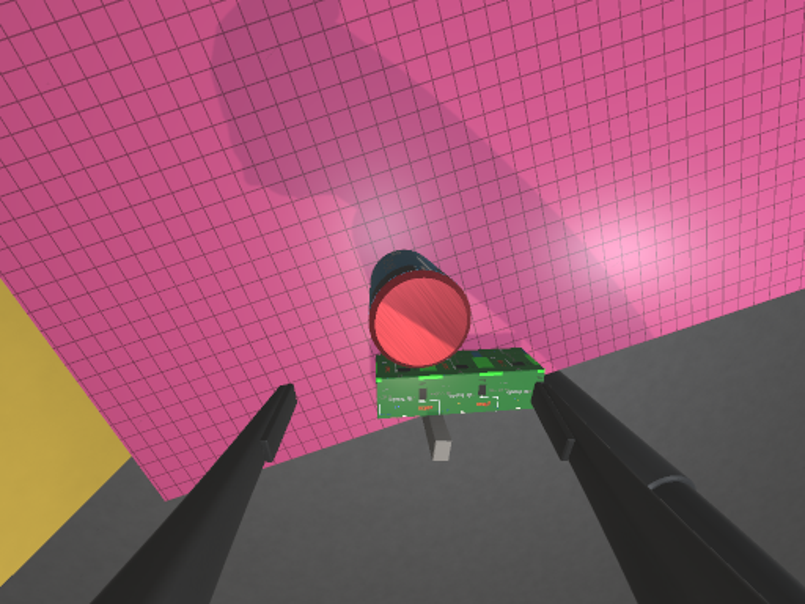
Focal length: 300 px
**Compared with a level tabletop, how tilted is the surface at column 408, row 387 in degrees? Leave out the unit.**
0

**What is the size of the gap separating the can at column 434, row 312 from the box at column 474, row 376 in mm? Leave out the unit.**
45

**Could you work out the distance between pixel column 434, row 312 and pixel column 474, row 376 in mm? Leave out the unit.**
125

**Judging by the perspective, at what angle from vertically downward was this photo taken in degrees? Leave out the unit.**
17

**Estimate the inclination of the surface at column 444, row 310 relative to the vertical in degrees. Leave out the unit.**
90

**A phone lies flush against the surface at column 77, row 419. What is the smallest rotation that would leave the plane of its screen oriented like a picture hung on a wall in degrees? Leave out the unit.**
0

